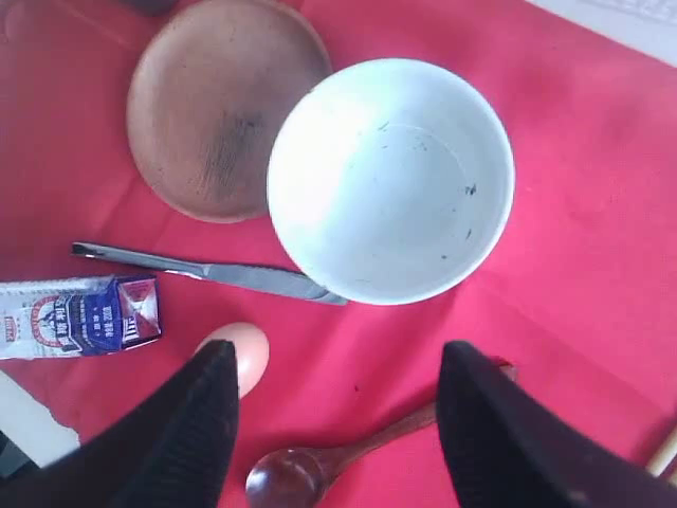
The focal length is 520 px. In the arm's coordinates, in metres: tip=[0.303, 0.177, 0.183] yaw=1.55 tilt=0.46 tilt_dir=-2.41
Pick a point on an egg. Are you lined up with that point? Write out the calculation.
Egg: at (248, 338)
Where the gripper would land: (427, 297)
Error right in the picture ≈ -0.110 m
Error up in the picture ≈ -0.035 m
Picture right, in the arm's axes = (cos(yaw), sin(yaw)) = (cos(1.55), sin(1.55)) = (0.021, 1.000)
Picture up, in the arm's axes = (-sin(yaw), cos(yaw)) = (-1.000, 0.021)
Move = error right × picture right + error up × picture up = -0.110 × (0.021, 1.000) + (-0.035) × (-1.000, 0.021) = (0.033, -0.111) m
Target = tip + move = (0.303, 0.177) + (0.033, -0.111) = (0.336, 0.066) m
Distance to move = √(0.033² + (-0.111)²) = 0.116 m
Lined up (within 0.02 m)? 0.116 ≥ 0.02, so no
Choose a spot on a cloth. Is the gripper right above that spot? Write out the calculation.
Cloth: at (572, 298)
Where the gripper would land: (427, 297)
Error right in the picture ≈ 0.071 m
Error up in the picture ≈ -0.004 m
Picture right, in the arm's axes = (cos(yaw), sin(yaw)) = (cos(1.55), sin(1.55)) = (0.021, 1.000)
Picture up, in the arm's axes = (-sin(yaw), cos(yaw)) = (-1.000, 0.021)
Move = error right × picture right + error up × picture up = 0.071 × (0.021, 1.000) + (-0.004) × (-1.000, 0.021) = (0.005, 0.071) m
Target = tip + move = (0.303, 0.177) + (0.005, 0.071) = (0.308, 0.248) m
Distance to move = √(0.005² + 0.071²) = 0.071 m
Lined up (within 0.02 m)? 0.071 ≥ 0.02, so no
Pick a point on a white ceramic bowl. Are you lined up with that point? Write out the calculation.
White ceramic bowl: at (391, 171)
Where the gripper would land: (427, 297)
Error right in the picture ≈ -0.030 m
Error up in the picture ≈ 0.066 m
Picture right, in the arm's axes = (cos(yaw), sin(yaw)) = (cos(1.55), sin(1.55)) = (0.021, 1.000)
Picture up, in the arm's axes = (-sin(yaw), cos(yaw)) = (-1.000, 0.021)
Move = error right × picture right + error up × picture up = -0.030 × (0.021, 1.000) + 0.066 × (-1.000, 0.021) = (-0.067, -0.029) m
Target = tip + move = (0.303, 0.177) + (-0.067, -0.029) = (0.236, 0.148) m
Distance to move = √((-0.067)² + (-0.029)²) = 0.073 m
Lined up (within 0.02 m)? 0.073 ≥ 0.02, so no
